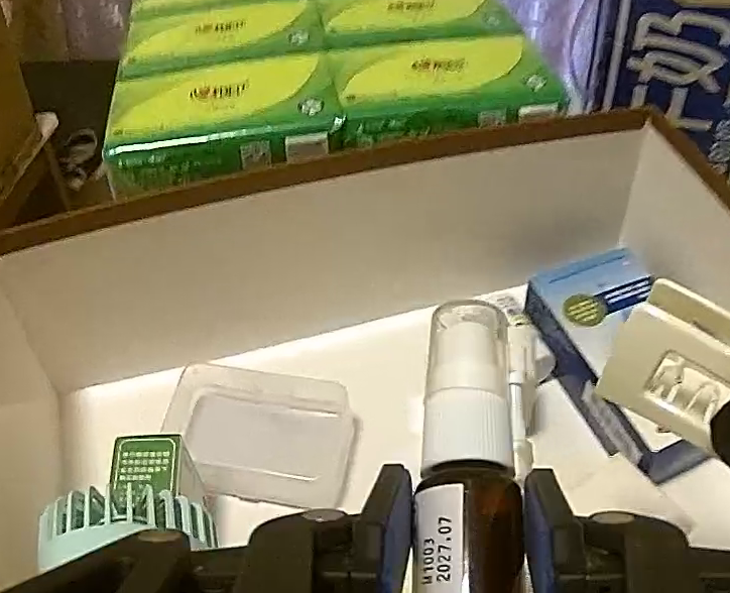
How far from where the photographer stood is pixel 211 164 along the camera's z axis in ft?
1.298

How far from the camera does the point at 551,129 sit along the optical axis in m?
0.358

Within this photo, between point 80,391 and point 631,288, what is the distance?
0.985ft

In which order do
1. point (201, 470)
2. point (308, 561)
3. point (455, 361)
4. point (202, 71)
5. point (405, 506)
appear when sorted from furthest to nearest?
point (202, 71) > point (201, 470) > point (455, 361) > point (405, 506) > point (308, 561)

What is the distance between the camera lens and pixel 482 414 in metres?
0.148

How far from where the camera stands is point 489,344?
0.165m

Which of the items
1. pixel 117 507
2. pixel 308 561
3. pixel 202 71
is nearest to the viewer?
pixel 308 561

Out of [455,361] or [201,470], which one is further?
[201,470]

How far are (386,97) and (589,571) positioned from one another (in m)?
0.348

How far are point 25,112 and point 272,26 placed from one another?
32.26 inches

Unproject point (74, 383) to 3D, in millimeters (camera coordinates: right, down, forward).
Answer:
(-159, 46, 389)

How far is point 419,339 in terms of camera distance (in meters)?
0.412

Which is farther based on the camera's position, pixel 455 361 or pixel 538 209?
pixel 538 209

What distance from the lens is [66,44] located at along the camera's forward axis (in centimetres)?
154.0

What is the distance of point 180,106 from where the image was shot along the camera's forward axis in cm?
40.8

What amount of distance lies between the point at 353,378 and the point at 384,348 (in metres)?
0.026

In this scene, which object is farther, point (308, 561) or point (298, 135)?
point (298, 135)

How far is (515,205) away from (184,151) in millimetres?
177

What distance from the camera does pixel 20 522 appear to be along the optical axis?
277mm

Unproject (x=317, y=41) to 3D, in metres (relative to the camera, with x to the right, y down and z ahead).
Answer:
(-0.033, -0.157, 0.453)

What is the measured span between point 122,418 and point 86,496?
0.168 metres

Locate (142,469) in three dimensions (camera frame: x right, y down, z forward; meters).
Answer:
(-0.093, 0.070, 0.299)

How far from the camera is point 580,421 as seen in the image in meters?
0.366
